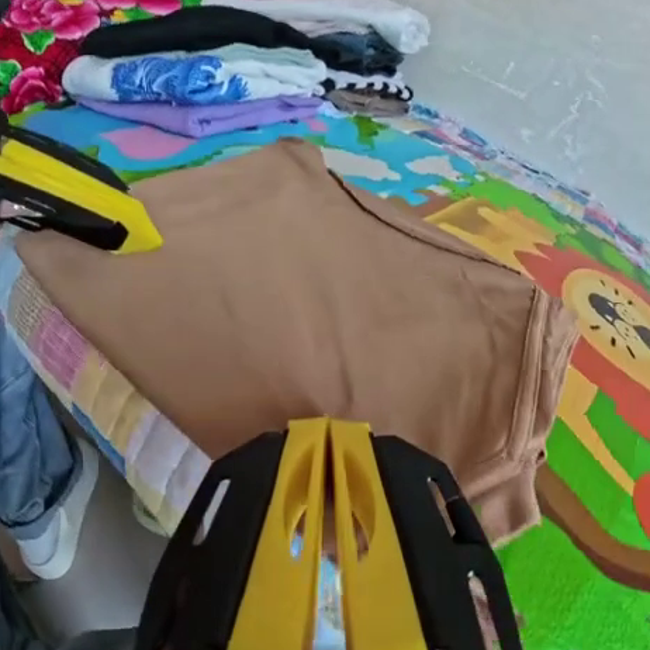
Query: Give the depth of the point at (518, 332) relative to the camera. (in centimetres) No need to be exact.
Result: 34 cm or so.
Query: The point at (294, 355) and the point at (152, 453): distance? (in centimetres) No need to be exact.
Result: approx 14 cm
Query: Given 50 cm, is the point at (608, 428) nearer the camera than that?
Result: yes
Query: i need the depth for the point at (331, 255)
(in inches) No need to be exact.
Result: It's 15 in away.
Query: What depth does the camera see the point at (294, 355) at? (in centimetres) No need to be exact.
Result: Looks like 28 cm.
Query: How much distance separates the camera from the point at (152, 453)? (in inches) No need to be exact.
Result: Its depth is about 11 in.
